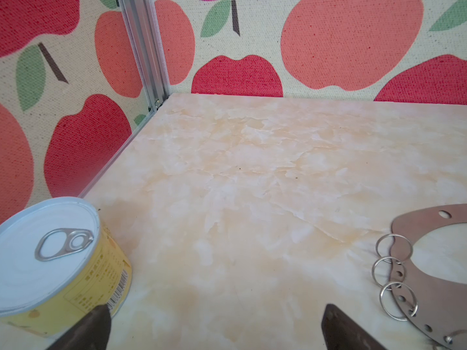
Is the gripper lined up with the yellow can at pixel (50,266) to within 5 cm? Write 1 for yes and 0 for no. 0
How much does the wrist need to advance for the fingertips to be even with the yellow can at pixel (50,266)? 0.037 m
